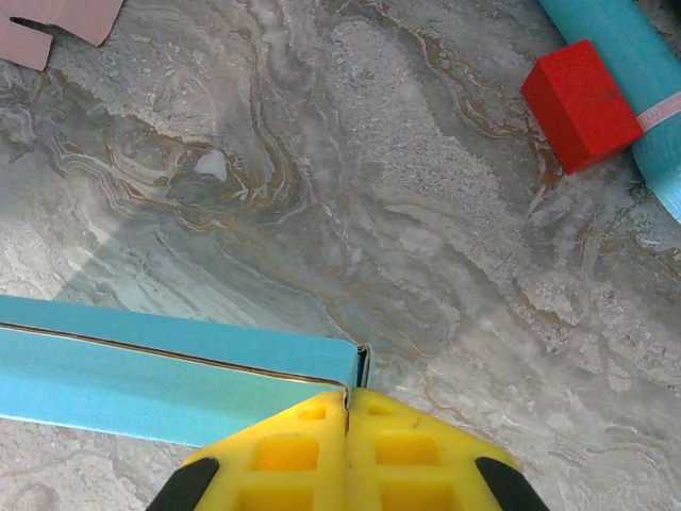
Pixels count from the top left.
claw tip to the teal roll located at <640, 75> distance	22 cm
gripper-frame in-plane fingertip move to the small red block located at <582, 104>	right: 12 cm, up: 5 cm
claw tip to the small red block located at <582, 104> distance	20 cm
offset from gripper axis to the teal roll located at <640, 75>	right: 15 cm, up: 7 cm
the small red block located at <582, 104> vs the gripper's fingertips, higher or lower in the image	higher
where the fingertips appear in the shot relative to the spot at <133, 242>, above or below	below
